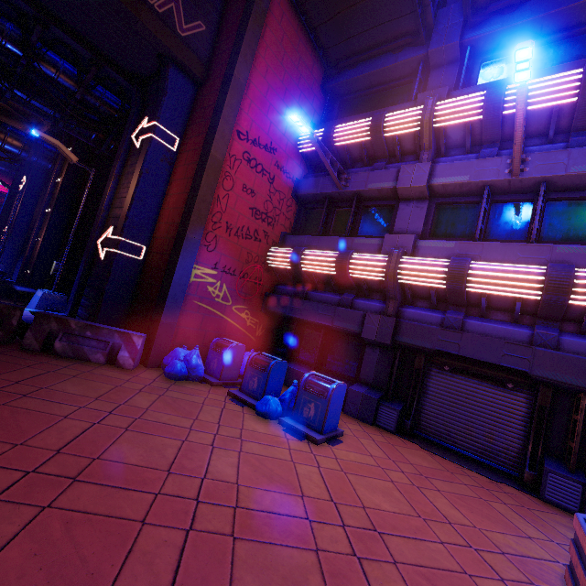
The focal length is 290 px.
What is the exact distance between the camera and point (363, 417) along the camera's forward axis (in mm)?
8086

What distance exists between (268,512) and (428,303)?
677 centimetres

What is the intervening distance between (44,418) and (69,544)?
96.4 inches

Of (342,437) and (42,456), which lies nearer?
(42,456)

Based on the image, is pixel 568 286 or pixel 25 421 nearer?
pixel 25 421

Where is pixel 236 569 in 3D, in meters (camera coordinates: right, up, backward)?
(-0.50, -2.44, -2.59)

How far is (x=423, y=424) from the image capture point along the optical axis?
784cm

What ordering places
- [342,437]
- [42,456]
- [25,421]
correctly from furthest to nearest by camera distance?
[342,437], [25,421], [42,456]

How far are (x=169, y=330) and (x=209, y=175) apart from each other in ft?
15.0

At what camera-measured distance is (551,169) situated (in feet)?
22.8

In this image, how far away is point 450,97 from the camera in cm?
879

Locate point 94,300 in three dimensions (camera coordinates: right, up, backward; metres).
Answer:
(-6.06, -0.24, -8.95)

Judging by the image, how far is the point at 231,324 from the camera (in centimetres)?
1016

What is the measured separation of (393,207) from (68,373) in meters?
9.99

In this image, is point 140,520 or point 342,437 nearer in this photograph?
point 140,520

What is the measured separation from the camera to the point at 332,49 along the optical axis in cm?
1123

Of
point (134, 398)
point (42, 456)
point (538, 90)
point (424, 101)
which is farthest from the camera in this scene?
point (424, 101)

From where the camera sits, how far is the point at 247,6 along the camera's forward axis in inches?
354

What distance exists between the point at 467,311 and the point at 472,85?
708cm

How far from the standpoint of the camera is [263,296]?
11.2 meters

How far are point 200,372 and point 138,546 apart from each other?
17.5 feet

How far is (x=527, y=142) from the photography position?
7.75 m

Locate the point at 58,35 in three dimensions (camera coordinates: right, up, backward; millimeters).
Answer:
(-7477, 8206, -9328)
